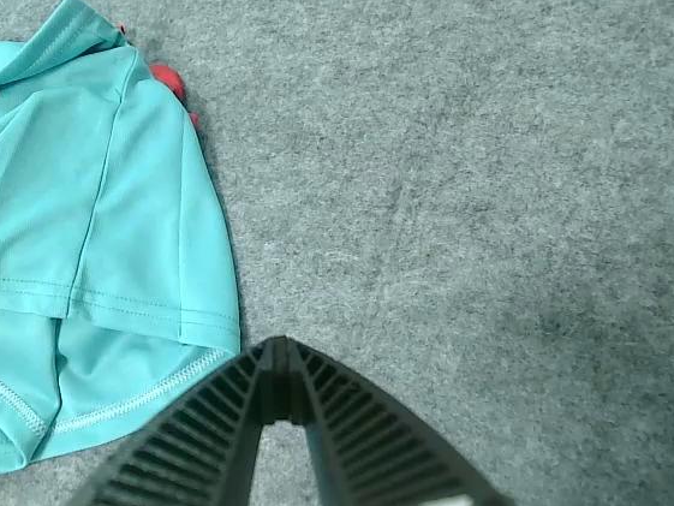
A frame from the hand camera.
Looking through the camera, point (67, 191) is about 29.2 centimetres away.
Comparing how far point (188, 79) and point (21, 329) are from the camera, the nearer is point (21, 329).
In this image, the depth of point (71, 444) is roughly 28.6 centimetres.
